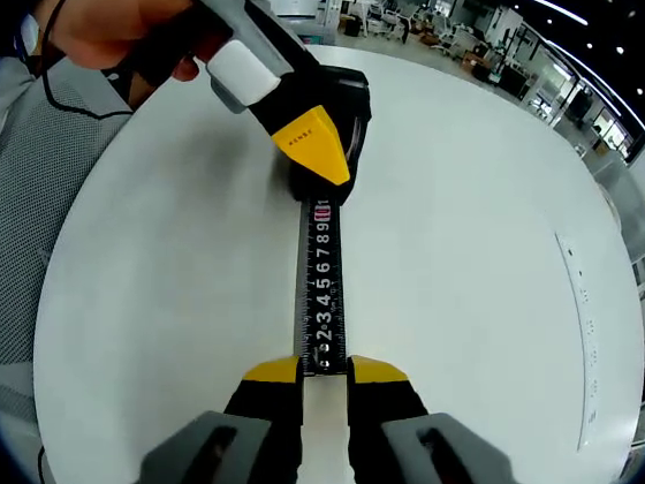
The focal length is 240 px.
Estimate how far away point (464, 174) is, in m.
0.230
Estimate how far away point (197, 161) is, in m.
0.191
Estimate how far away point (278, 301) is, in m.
0.144
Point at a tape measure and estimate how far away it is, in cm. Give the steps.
Position in the image: (319, 263)
Edge pixels: (300, 287), (342, 286)
Apparent size = sqrt((342 - 300)^2 + (287 - 286)^2) = 42 px
Real size ≈ 2.4 cm
Depth = focal length * real size / apparent size = 240 * 2.4 / 42 = 13.7 cm
